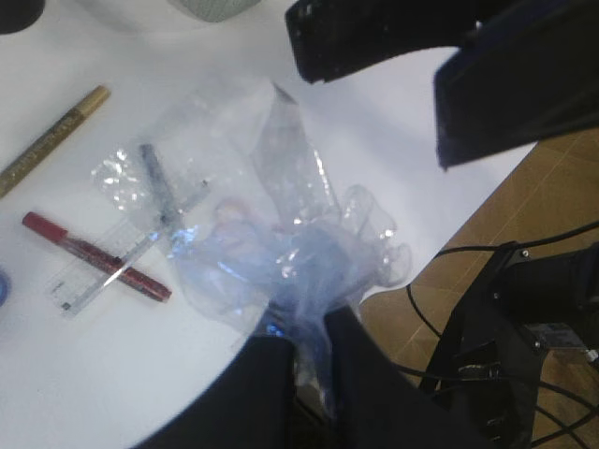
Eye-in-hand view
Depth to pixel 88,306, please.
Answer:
Somewhere near 0.379 metres.
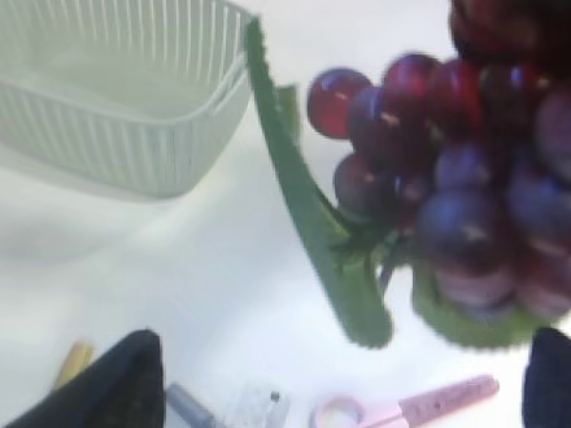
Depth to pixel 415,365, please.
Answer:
Somewhere near 0.413 metres.
